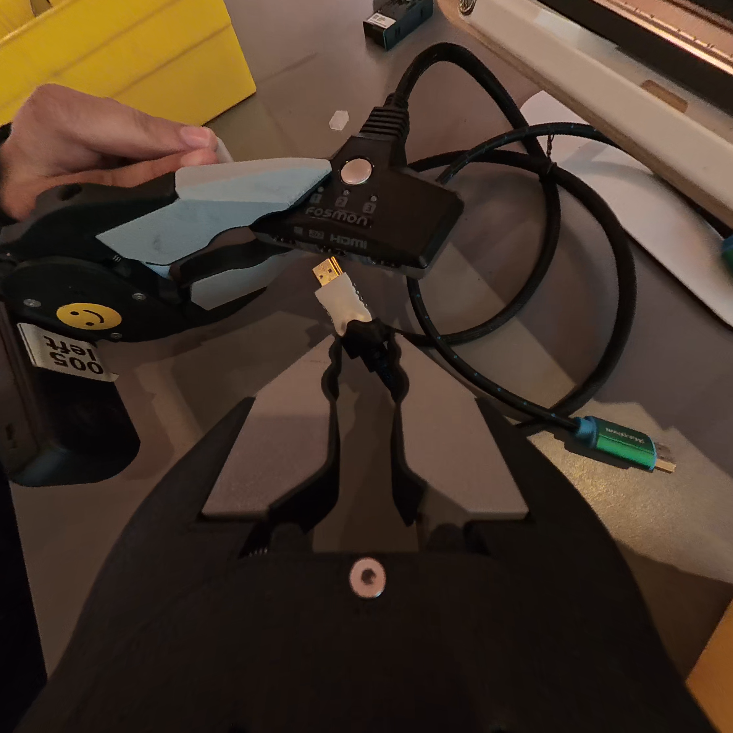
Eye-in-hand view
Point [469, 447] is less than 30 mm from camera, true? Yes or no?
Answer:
No
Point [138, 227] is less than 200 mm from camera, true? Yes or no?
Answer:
Yes
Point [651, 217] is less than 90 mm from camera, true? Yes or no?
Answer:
No
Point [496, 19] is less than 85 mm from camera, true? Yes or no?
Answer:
No
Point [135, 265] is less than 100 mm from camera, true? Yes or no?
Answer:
No
